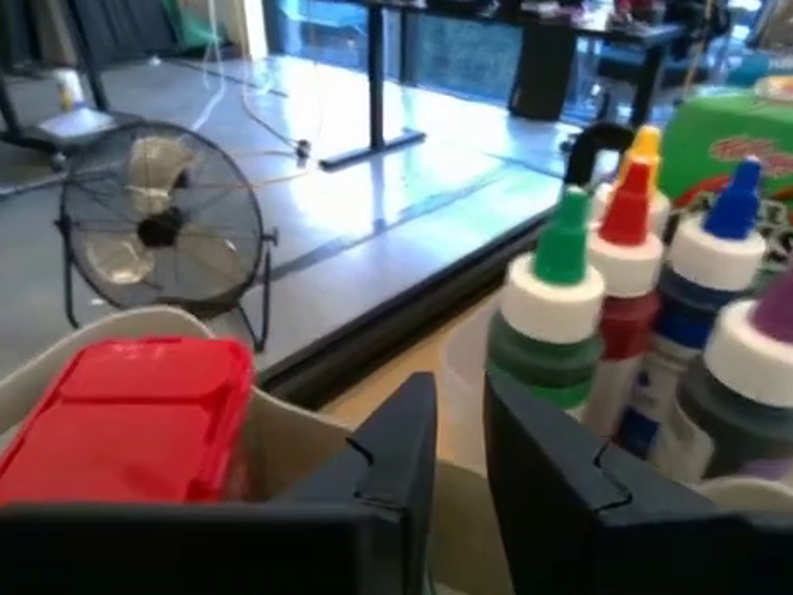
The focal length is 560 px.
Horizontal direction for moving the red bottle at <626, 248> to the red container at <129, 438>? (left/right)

left

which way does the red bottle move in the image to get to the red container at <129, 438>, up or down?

down

